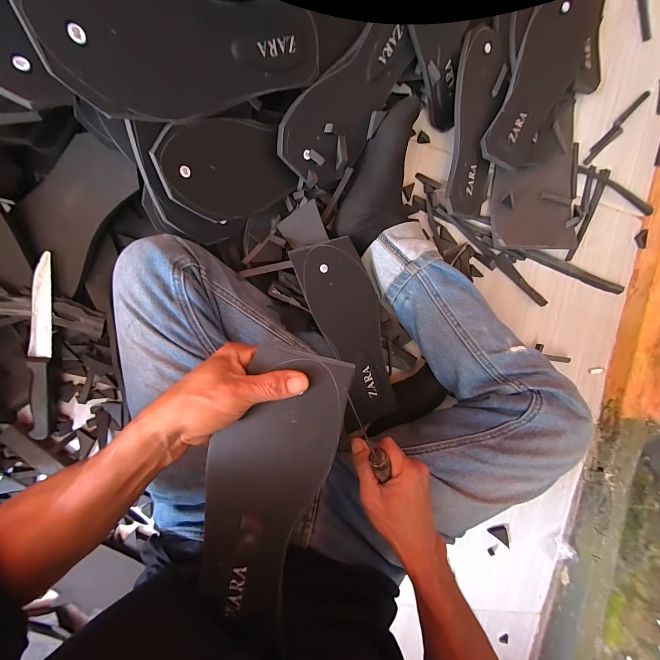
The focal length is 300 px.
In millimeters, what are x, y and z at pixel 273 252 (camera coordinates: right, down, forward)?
(-78, -109, 413)

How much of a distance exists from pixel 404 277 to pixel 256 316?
210 mm

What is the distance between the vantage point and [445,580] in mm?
288

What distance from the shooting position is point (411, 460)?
12.22 inches

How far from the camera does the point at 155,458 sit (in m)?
0.236

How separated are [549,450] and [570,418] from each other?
0.148ft

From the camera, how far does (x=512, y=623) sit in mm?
578

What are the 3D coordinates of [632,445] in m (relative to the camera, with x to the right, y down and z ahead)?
(0.551, 0.209, 0.535)

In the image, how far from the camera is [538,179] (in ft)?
1.637

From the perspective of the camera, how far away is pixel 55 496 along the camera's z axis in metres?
0.225

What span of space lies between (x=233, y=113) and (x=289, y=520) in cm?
43.3

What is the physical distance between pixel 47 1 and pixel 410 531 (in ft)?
1.695

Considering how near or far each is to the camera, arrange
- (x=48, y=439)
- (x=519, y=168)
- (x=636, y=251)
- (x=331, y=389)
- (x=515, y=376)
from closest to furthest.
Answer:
(x=331, y=389) < (x=515, y=376) < (x=48, y=439) < (x=519, y=168) < (x=636, y=251)

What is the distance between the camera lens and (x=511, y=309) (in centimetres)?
52.0

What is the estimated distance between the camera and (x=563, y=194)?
1.668ft

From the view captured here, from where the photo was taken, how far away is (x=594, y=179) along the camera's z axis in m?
0.519

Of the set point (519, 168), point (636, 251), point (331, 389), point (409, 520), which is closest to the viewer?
point (331, 389)

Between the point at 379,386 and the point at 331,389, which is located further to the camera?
the point at 379,386

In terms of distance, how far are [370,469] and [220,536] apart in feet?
0.490

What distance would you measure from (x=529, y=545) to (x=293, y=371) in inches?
25.50

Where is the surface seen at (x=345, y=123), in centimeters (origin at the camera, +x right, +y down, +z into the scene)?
(2.1, -27.4, 39.2)

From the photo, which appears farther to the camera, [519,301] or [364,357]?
[519,301]
